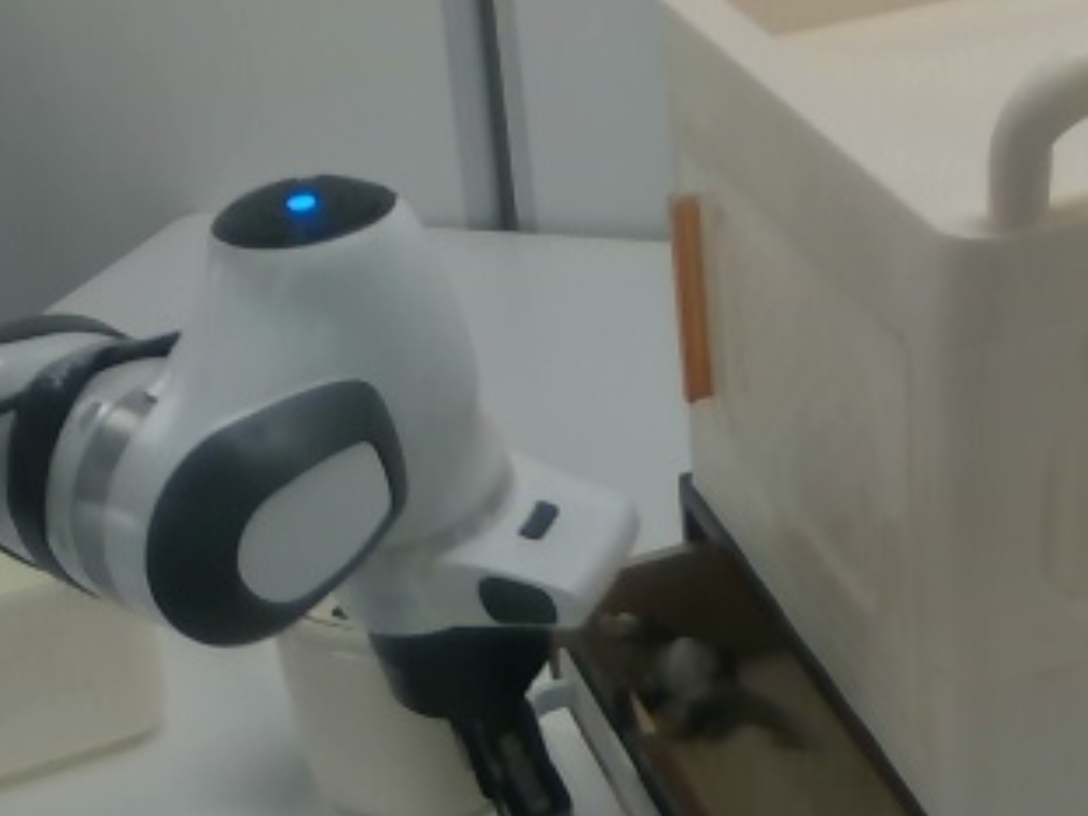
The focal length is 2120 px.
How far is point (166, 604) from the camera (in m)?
0.75
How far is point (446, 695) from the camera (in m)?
0.89
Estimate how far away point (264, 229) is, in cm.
76.0
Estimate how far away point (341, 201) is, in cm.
76.9
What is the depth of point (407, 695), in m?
0.90
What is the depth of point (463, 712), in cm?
89.5
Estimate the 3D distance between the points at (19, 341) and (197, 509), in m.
0.13
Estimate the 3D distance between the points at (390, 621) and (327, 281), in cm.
15.8
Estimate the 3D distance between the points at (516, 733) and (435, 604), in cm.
9.1
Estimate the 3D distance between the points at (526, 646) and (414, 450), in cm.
12.2
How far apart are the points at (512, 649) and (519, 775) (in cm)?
5.8
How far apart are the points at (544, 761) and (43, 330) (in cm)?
29.0
